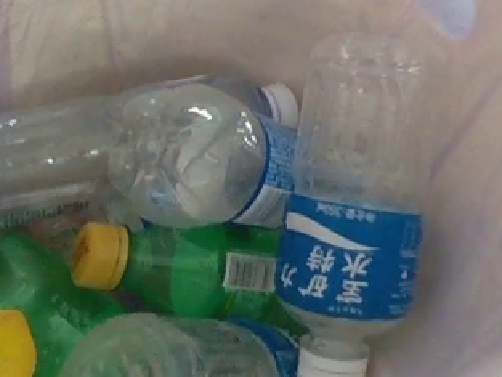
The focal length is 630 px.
Q: distance camera the green plastic bottle at (18, 275)
A rough figure will do.
A: Roughly 0.28 m
Q: Give me the range from the camera to the blue label at (350, 257). A rough figure will do.
A: Roughly 0.26 m
Q: Does the blue label at (350, 257) measure less than 0.04 m from side to side?
A: No
